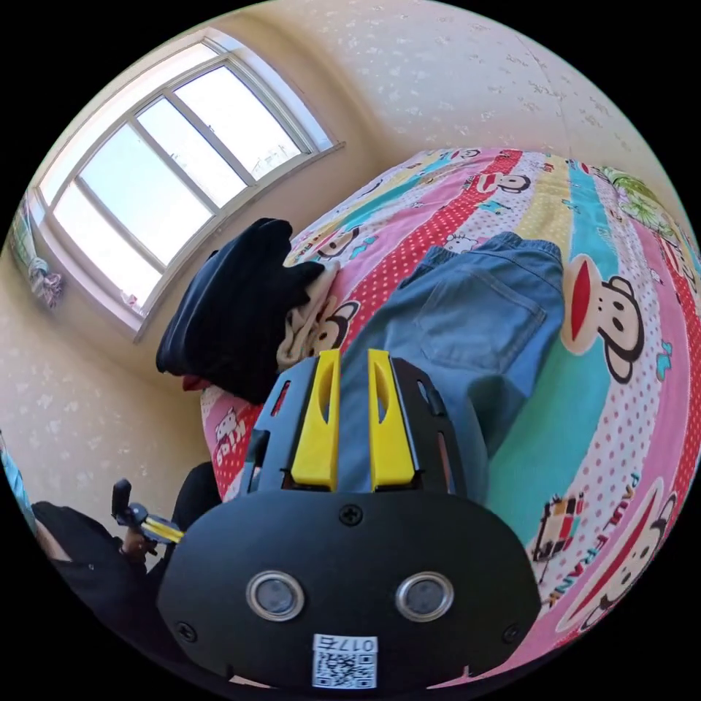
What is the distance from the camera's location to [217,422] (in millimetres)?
388

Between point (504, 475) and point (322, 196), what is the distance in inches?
61.29

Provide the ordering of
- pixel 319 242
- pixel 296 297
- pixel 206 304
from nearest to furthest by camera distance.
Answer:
pixel 206 304 → pixel 296 297 → pixel 319 242

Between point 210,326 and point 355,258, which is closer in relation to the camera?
point 210,326

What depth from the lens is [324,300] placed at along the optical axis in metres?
0.427

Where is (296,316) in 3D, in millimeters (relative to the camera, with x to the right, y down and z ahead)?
(-98, -75, 367)

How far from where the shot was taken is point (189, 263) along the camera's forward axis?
0.918 meters

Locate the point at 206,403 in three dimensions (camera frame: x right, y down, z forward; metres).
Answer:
(-0.386, 0.125, 0.464)

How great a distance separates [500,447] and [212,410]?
0.553m

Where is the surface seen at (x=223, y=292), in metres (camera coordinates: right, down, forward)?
(-0.216, -0.110, 0.300)

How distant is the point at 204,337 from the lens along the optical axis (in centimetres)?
28.2

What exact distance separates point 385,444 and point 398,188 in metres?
0.858

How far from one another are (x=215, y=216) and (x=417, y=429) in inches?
61.37

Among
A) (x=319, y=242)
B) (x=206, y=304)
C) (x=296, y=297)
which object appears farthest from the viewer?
(x=319, y=242)

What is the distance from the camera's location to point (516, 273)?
0.681 ft

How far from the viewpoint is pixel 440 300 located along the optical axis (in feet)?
0.781

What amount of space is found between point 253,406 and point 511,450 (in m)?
0.399

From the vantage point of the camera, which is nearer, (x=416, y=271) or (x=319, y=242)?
(x=416, y=271)

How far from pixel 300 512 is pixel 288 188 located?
1.480m

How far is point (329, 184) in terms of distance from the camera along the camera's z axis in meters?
1.080

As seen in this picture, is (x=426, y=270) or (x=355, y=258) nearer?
(x=426, y=270)

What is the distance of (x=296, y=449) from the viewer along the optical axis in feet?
0.220

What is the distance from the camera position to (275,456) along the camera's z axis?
0.211 feet
